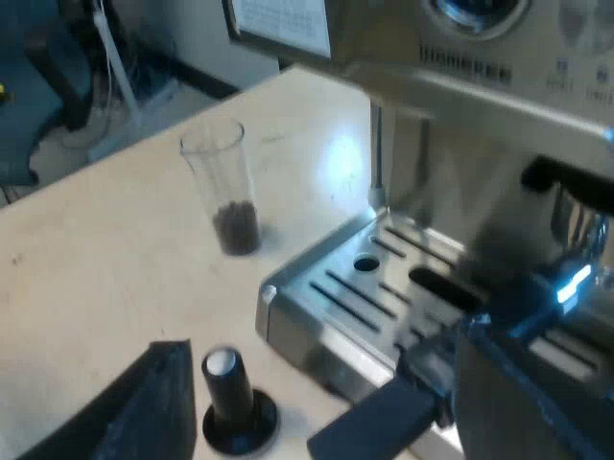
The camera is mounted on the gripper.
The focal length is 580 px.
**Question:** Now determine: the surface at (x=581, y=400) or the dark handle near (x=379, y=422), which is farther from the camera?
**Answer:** The dark handle near (x=379, y=422).

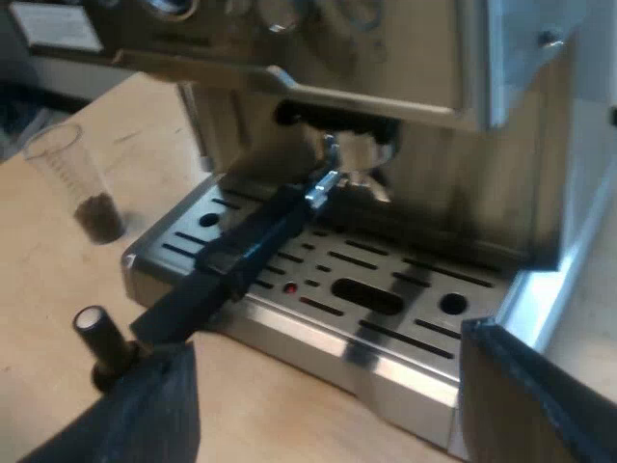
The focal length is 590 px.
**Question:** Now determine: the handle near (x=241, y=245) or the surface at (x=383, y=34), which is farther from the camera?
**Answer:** The handle near (x=241, y=245).

